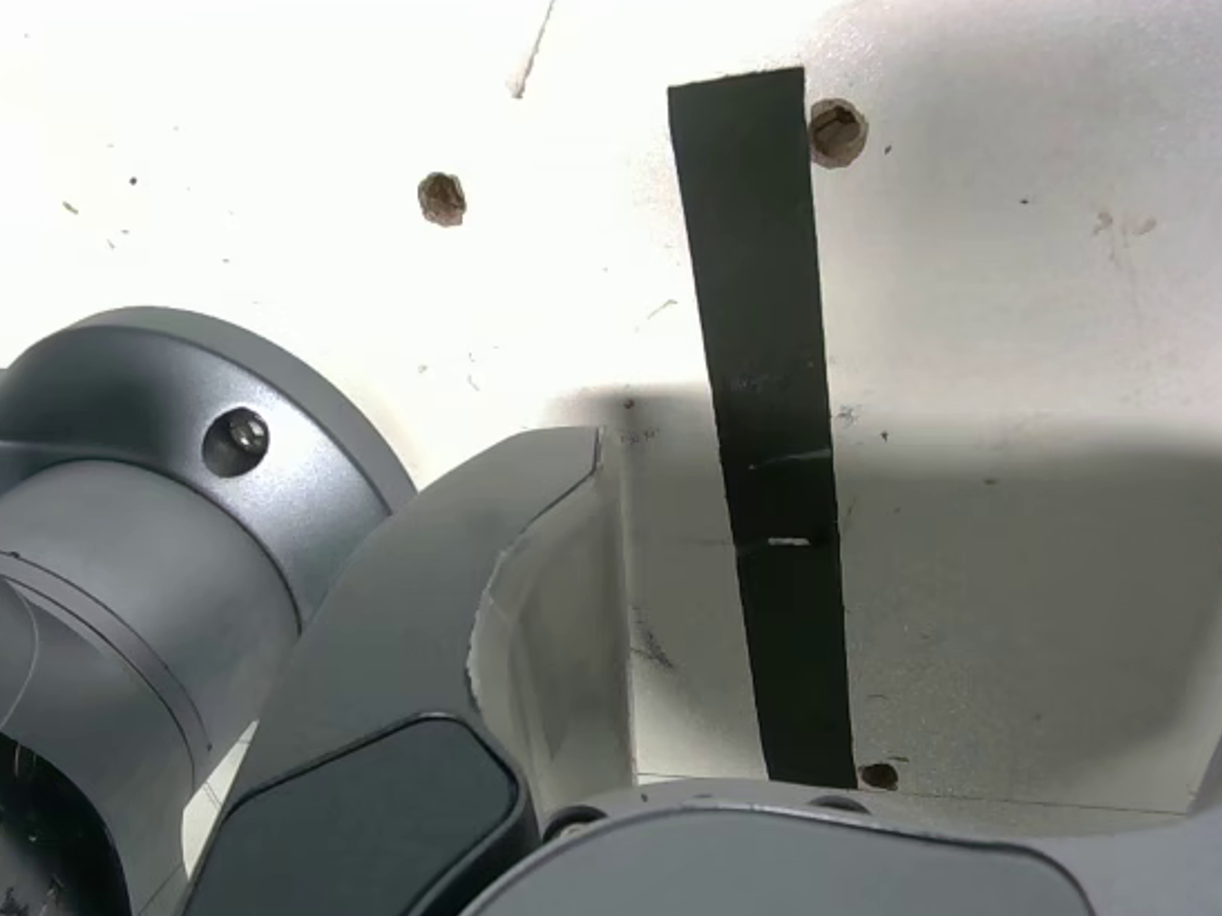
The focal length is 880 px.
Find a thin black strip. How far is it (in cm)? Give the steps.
Pixel: (776, 427)
Opposite edges: (718, 435), (830, 426)
Size in the image = √((830 − 718)² + (435 − 426)²) = 112 px
Actual size ≈ 1.9 cm
Depth = focal length × actual size / size in the image = 880 × 1.9 / 112 = 14.9 cm
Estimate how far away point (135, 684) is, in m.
0.140
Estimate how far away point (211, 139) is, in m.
0.151
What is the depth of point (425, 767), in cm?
7.0
